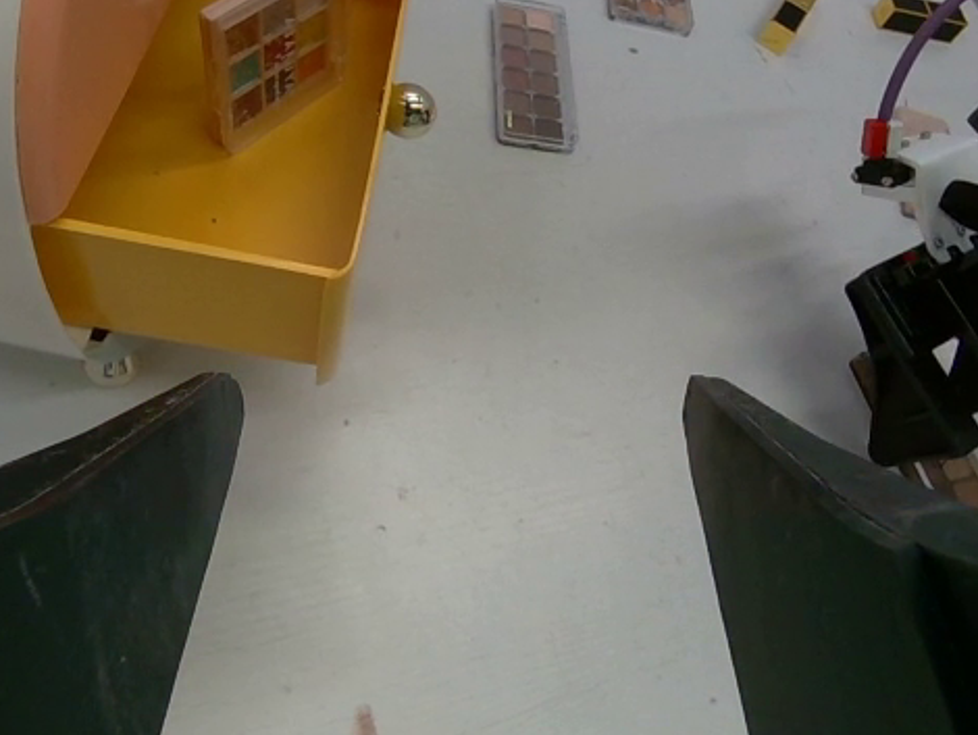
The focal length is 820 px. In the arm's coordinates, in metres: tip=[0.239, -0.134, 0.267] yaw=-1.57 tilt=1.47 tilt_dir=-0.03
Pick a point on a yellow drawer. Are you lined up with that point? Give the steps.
Yellow drawer: at (254, 190)
Going straight down, the gripper lands at: (327, 648)
Offset right in the image ≈ -0.059 m
Offset up in the image ≈ 0.161 m
Image right, in the arm's axes = (cos(yaw), sin(yaw)) = (cos(-1.57), sin(-1.57)) = (0.001, -1.000)
Image up, in the arm's axes = (-sin(yaw), cos(yaw)) = (1.000, 0.001)
Move = offset right · image right + offset up · image up = -0.059 · (0.001, -1.000) + 0.161 · (1.000, 0.001) = (0.161, 0.059) m
Target = tip + move = (0.239, -0.134) + (0.161, 0.059) = (0.400, -0.075) m
Distance to move = √(0.161² + 0.059²) = 0.171 m
Lined up (within 0.02 m)? 0.171 ≥ 0.02, so no
